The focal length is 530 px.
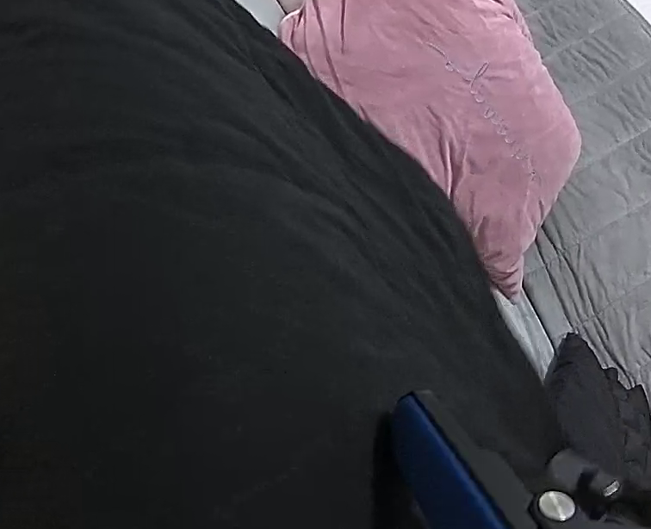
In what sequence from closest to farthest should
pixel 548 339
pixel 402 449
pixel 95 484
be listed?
pixel 95 484
pixel 402 449
pixel 548 339

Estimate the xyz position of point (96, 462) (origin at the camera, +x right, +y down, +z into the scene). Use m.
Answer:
(-0.042, 0.039, 0.091)

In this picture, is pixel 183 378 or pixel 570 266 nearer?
pixel 183 378

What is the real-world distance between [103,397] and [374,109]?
0.583 m

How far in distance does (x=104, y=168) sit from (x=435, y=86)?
60.0cm

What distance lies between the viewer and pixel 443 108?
2.186 ft

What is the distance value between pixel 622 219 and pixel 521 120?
1.490 feet

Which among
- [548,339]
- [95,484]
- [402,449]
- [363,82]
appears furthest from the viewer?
[548,339]

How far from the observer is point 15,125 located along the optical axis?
12.7 centimetres

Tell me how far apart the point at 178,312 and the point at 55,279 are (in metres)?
0.029

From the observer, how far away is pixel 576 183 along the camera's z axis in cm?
108.5

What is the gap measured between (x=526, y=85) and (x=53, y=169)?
0.774 m

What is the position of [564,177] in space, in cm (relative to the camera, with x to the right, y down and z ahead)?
(44.0, -14.7, 88.4)

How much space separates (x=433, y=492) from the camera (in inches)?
4.08

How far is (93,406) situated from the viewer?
0.315ft

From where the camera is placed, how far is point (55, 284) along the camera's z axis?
106 millimetres

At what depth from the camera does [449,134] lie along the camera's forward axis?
0.679 metres

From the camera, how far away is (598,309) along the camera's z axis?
1015mm

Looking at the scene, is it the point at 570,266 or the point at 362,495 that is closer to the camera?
the point at 362,495

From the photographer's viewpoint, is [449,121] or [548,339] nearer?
[449,121]

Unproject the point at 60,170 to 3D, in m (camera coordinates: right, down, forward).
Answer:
(-0.066, -0.024, 0.122)

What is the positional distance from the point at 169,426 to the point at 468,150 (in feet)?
2.210

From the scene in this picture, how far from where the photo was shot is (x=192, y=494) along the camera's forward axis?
9.3 cm
